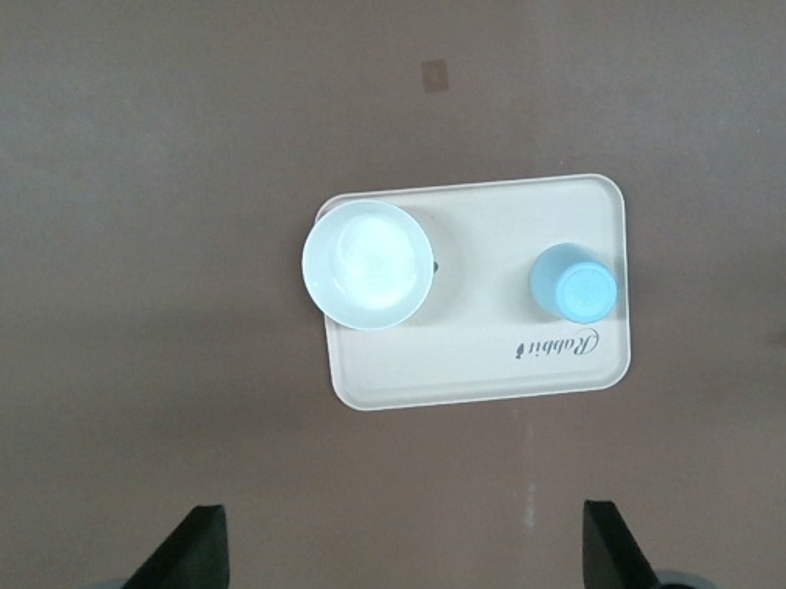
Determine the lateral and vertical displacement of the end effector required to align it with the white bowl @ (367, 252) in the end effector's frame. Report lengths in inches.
2.6 inches left; 2.3 inches up.
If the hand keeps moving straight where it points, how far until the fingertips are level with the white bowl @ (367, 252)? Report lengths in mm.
About 424 millimeters.
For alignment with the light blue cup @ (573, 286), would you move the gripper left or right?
Right.
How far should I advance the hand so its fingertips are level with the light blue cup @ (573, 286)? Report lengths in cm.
About 36.4 centimeters.
